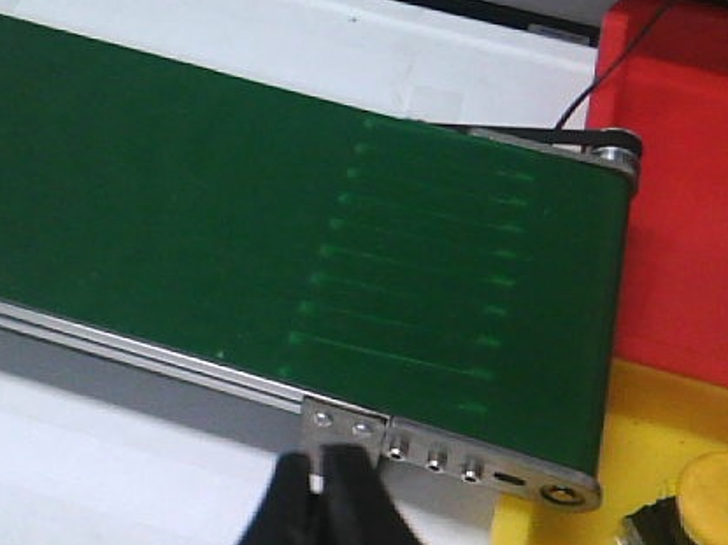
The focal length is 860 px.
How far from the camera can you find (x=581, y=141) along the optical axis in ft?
1.348

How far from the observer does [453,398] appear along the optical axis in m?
0.329

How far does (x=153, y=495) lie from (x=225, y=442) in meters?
0.038

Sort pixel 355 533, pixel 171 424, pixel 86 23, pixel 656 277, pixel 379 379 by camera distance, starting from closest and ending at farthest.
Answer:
1. pixel 355 533
2. pixel 379 379
3. pixel 171 424
4. pixel 656 277
5. pixel 86 23

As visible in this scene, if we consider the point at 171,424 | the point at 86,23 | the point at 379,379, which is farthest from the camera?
the point at 86,23

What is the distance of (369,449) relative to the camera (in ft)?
1.105

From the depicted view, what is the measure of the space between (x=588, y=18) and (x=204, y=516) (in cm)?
37.7

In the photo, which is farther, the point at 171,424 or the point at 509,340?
the point at 171,424

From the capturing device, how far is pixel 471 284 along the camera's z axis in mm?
359

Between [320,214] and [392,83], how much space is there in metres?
0.173

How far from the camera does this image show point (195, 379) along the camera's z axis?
1.100 ft

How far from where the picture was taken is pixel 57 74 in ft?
1.313

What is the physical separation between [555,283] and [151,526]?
19.7cm

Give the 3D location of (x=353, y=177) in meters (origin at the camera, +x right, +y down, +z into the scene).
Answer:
(-0.005, -0.042, 0.383)

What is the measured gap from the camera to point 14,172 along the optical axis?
367 millimetres

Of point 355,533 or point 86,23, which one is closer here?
point 355,533

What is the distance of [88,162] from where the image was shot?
374 millimetres

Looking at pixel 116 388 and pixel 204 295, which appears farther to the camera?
pixel 116 388

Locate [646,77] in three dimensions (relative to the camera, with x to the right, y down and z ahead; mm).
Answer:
(169, -117, 535)

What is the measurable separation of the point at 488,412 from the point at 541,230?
91 millimetres

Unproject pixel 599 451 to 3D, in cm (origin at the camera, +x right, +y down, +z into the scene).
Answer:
(8.7, 6.6, 32.6)

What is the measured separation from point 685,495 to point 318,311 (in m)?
0.149

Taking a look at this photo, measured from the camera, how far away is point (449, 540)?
37.0 cm
